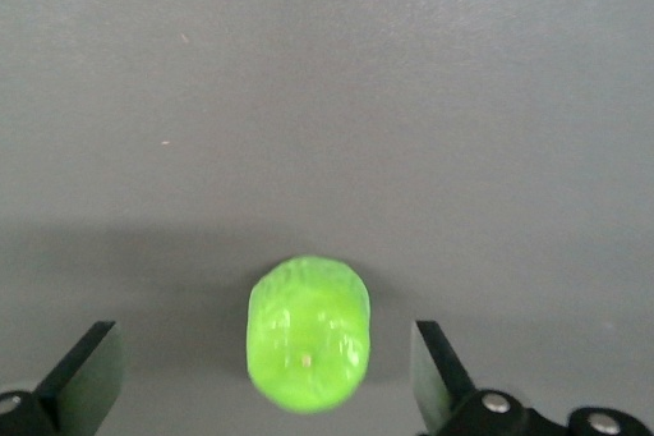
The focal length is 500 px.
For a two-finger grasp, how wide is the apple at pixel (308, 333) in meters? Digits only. 0.063
